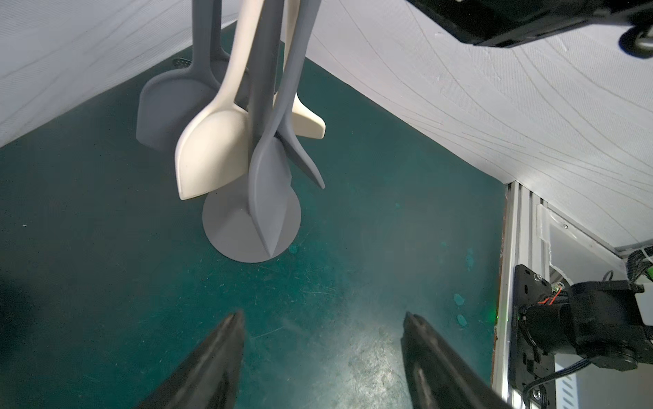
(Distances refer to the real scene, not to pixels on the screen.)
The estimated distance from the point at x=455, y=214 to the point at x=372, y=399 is 32.7 cm.
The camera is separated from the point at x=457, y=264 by 41.1 cm.
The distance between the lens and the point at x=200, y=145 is 18.0 cm.
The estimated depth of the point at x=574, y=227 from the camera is 54.1 cm.
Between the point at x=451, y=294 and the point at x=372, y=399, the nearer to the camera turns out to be the point at x=372, y=399.
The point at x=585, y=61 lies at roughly 36.4 cm from the camera.
